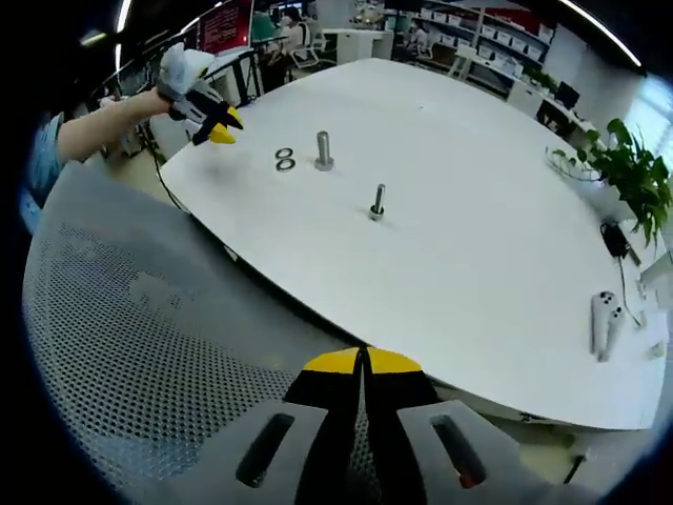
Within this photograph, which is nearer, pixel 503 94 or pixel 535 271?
pixel 535 271

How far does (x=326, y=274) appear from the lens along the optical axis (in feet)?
0.889

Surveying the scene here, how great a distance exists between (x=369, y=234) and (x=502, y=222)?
24.0 cm

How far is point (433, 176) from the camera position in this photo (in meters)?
0.367

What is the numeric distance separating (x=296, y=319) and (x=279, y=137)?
387 millimetres

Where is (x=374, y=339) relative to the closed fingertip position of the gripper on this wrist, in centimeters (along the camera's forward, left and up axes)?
(10.4, -1.4, -4.2)

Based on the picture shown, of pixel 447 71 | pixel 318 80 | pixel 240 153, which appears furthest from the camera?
pixel 447 71

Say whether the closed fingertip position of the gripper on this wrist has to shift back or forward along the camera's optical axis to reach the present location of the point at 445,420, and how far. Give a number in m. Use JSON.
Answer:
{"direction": "back", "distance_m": 0.075}

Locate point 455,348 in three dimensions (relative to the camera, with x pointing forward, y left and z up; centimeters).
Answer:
(22.4, -12.2, -11.5)

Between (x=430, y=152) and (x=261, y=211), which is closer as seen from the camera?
(x=261, y=211)

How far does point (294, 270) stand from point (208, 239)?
6.84 inches

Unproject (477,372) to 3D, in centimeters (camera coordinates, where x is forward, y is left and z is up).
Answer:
(20.7, -15.1, -14.7)

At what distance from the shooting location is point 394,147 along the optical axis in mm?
405

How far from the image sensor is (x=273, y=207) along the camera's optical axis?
1.058ft

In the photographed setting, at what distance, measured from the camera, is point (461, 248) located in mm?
293

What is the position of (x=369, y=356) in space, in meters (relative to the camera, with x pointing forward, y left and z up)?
(0.097, -0.008, -0.050)

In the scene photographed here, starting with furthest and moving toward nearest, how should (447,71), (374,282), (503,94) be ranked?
(447,71)
(503,94)
(374,282)

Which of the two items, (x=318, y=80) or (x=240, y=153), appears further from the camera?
(x=318, y=80)

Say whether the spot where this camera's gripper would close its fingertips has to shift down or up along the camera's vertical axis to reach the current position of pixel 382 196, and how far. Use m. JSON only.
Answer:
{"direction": "up", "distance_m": 0.126}

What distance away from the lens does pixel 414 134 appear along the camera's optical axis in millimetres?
439

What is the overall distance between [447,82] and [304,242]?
100.2 centimetres

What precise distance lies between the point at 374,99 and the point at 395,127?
0.600ft

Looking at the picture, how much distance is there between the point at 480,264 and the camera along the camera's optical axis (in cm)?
28.0

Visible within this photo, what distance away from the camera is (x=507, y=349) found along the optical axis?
0.716ft

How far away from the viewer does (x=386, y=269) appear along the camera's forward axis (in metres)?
0.275

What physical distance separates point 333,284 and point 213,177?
33.2 centimetres

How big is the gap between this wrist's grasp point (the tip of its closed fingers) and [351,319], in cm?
11.8
